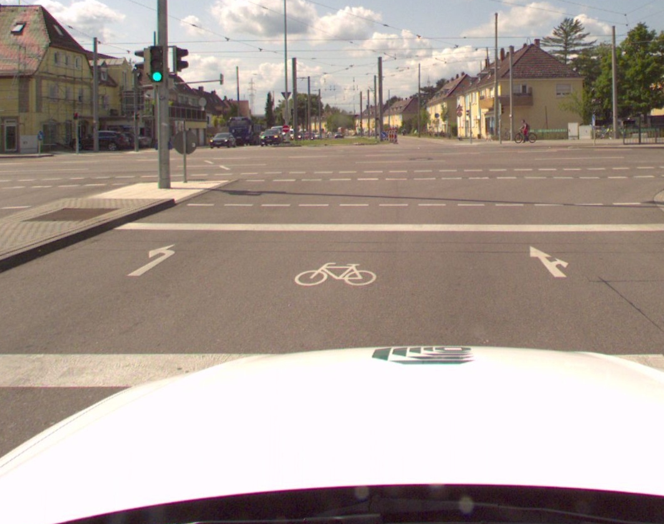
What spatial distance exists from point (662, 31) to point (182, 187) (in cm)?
4513

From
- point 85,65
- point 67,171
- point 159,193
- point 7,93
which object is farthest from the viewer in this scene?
point 85,65

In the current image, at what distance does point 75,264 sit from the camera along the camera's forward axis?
7112mm

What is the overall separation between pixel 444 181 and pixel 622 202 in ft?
15.6

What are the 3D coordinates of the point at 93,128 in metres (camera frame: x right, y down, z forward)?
(-18.68, -10.62, 49.93)

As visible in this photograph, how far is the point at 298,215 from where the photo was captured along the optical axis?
32.5 feet

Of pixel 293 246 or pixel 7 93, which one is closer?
pixel 293 246

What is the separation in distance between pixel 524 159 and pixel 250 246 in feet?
45.1

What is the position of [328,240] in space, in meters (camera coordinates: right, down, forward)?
(0.00, -0.29, 7.96)

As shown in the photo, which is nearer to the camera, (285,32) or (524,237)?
(524,237)

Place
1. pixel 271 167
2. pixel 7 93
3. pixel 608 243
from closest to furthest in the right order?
pixel 608 243 → pixel 271 167 → pixel 7 93

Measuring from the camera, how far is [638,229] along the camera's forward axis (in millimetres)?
8163

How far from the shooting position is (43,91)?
170 feet

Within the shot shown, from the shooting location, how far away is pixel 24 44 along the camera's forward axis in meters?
51.7

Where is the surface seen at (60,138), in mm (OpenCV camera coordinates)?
(-23110, -10811, 54824)

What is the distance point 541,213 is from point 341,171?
8437 mm

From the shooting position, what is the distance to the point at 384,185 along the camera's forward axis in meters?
13.8

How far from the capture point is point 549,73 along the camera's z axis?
2299 inches

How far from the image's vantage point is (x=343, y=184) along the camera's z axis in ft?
46.5

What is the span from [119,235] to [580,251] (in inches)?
236

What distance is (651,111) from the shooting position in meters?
44.4

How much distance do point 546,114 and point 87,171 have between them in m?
50.1

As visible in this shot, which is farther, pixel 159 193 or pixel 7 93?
pixel 7 93
